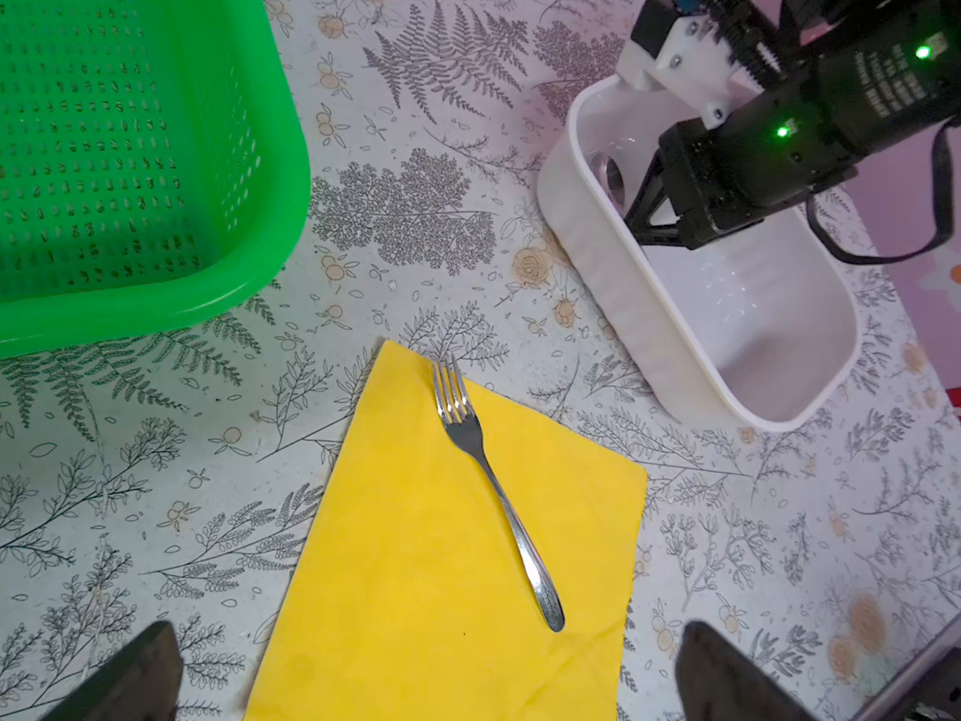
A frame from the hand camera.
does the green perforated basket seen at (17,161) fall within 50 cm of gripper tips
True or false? true
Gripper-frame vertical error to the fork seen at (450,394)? Go 7 cm down.
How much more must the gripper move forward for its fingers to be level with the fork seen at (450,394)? 21 cm more.
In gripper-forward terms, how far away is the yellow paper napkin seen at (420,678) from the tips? 11 cm.
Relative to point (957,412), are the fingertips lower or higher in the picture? The fingertips are lower in the picture.
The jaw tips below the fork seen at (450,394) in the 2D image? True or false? True.
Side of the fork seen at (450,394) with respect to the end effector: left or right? It's right for the fork seen at (450,394).
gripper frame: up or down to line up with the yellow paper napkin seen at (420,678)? Shift down.
